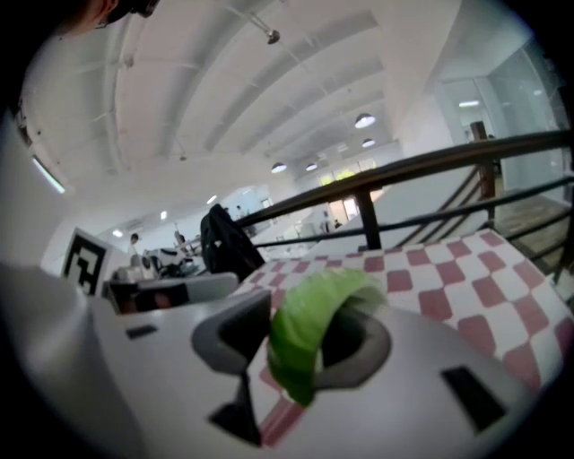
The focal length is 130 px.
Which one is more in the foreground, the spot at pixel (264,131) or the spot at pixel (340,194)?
The spot at pixel (340,194)
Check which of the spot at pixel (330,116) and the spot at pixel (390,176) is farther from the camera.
The spot at pixel (330,116)
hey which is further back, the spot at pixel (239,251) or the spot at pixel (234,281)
The spot at pixel (239,251)
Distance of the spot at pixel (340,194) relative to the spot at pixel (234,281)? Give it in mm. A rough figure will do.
480mm
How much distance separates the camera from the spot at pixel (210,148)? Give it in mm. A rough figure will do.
3641mm
